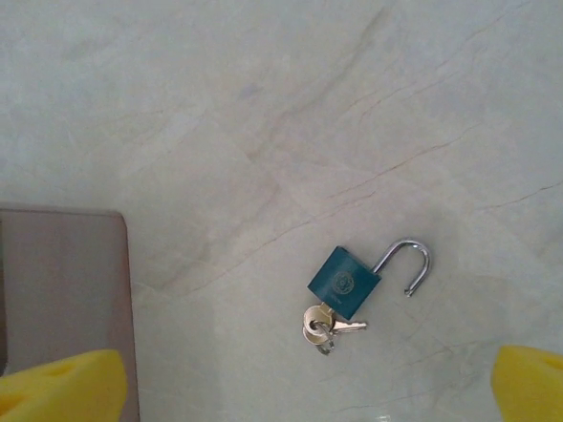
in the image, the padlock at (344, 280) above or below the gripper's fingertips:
Above.
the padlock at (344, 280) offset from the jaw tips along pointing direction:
0.07 meters.
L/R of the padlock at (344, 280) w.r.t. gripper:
Right.
